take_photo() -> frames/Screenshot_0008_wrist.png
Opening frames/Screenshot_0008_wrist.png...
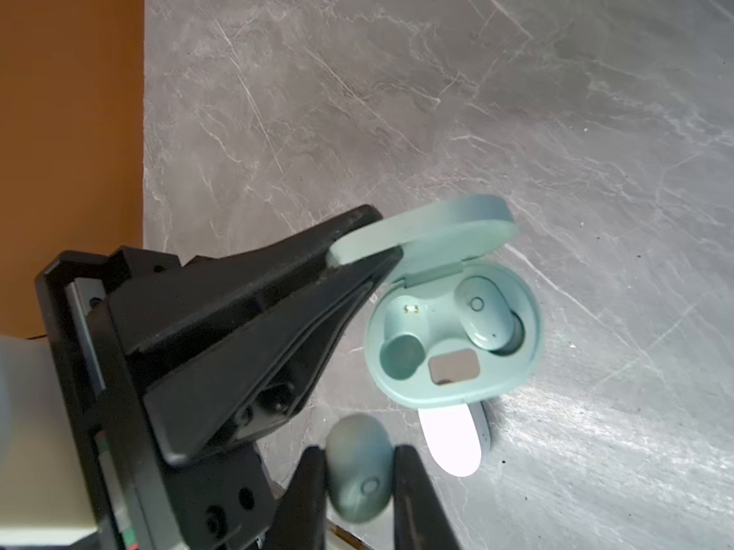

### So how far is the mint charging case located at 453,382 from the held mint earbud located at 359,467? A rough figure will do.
2 in

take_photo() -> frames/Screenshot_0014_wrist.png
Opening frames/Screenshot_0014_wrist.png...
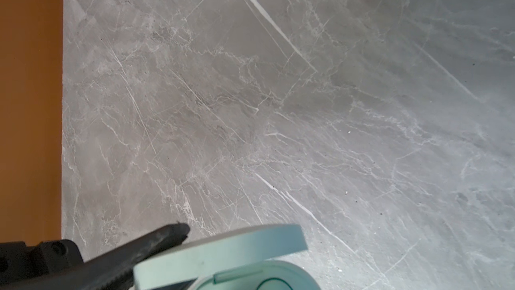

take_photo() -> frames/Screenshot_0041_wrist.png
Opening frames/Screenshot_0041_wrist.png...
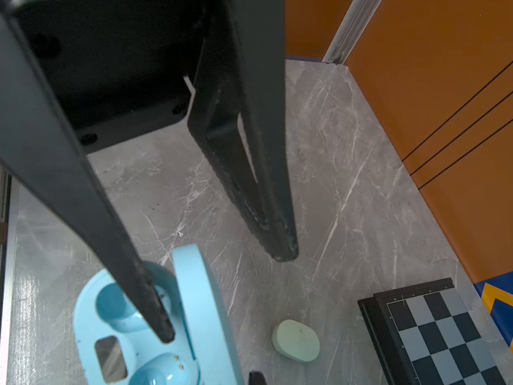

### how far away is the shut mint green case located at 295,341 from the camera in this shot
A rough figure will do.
13 in

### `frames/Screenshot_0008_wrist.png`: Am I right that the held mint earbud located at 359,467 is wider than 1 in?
Nope

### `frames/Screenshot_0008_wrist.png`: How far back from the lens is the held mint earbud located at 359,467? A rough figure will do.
3 in

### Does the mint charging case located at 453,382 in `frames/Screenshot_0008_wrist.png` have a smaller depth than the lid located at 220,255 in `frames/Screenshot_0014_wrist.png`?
Nope

